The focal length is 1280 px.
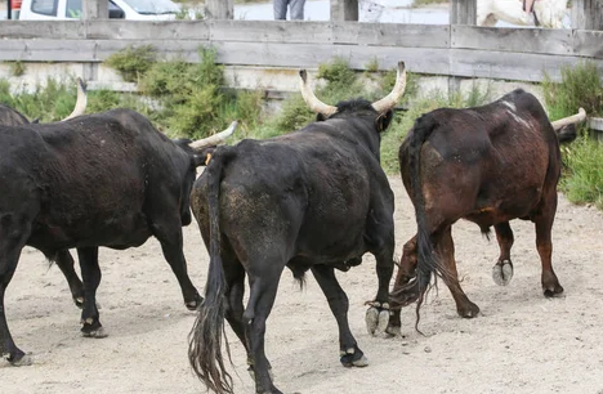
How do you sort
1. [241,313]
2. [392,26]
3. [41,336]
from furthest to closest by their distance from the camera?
[392,26] → [41,336] → [241,313]

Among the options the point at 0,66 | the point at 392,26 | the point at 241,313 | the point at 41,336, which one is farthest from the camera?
the point at 0,66

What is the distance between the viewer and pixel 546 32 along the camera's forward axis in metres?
12.4

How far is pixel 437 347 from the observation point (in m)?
7.96

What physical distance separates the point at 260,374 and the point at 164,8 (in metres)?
13.4

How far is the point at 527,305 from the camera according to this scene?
29.1ft

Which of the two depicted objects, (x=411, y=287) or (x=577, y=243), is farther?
(x=577, y=243)

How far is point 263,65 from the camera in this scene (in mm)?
15050

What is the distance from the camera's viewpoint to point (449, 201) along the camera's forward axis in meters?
8.33

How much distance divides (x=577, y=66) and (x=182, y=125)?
15.7 ft

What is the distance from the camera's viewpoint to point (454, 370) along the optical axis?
7.43 metres

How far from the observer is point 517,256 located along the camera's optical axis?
1018 cm

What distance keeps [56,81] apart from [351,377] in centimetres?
987

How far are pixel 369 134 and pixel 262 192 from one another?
1512mm

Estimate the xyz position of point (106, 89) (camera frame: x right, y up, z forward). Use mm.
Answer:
(-2430, 1339, 15884)

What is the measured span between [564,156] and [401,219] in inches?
67.3

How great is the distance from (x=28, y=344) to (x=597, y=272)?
4.17 meters

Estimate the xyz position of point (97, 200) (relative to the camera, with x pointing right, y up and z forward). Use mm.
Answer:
(-1363, -21, 8510)

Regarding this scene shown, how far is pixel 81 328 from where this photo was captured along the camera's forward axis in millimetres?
8847

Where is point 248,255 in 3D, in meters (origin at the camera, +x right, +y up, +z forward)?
(-0.29, -0.32, 6.98)

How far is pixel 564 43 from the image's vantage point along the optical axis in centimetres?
1224

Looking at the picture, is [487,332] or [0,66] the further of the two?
[0,66]

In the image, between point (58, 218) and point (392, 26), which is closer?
point (58, 218)
